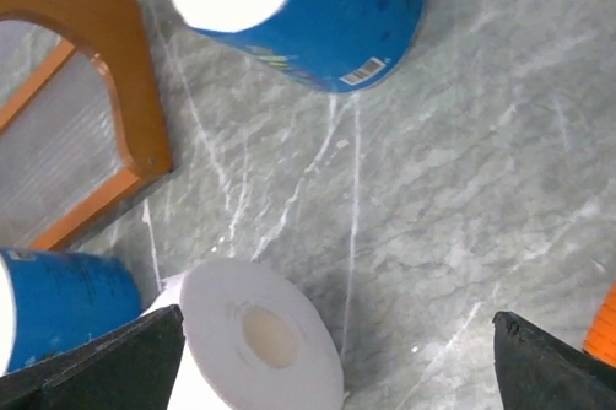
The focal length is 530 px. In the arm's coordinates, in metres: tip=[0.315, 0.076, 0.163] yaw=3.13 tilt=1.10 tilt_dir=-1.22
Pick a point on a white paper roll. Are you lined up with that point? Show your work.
White paper roll: at (259, 383)
Spot straight below the gripper: (515, 318)
Gap right in the picture ≈ -0.102 m
Gap up in the picture ≈ -0.032 m
Picture right, in the arm's axes = (cos(yaw), sin(yaw)) = (cos(3.13), sin(3.13)) = (-1.000, 0.012)
Picture up, in the arm's axes = (-sin(yaw), cos(yaw)) = (-0.012, -1.000)
Move = gap right * picture right + gap up * picture up = -0.102 * (-1.000, 0.012) + (-0.032) * (-0.012, -1.000) = (0.102, 0.031) m
New position = tip + move = (0.315, 0.076) + (0.102, 0.031) = (0.417, 0.107) m
Length of the move = sqrt(0.102^2 + 0.031^2) = 0.107 m
Lined up (within 0.02 m)? 0.107 >= 0.02, so no
